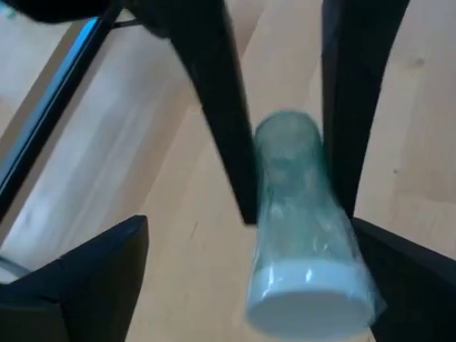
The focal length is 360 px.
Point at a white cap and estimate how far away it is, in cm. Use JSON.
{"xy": [311, 295], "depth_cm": 7.1}
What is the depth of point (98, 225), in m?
0.411
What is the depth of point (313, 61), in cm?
37.1
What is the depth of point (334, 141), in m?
0.090
